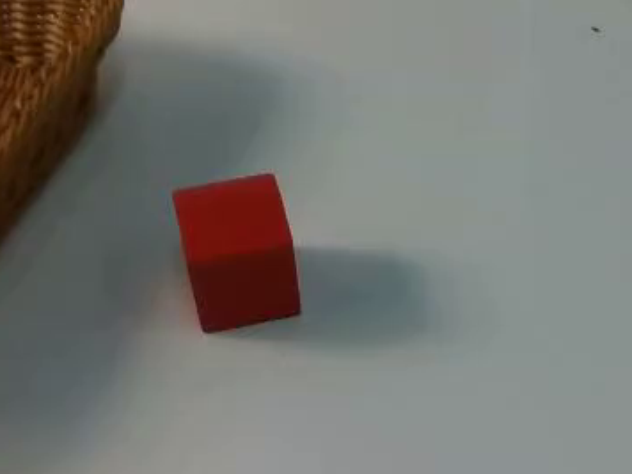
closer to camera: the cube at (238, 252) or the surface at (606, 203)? The cube at (238, 252).
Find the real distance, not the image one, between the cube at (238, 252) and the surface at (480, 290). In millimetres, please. 122 millimetres.
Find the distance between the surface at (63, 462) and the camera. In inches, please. 18.2 inches.
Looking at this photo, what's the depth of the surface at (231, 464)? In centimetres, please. 45.6 centimetres.
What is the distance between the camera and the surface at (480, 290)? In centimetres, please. 52.1 centimetres.
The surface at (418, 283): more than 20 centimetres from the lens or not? Yes.
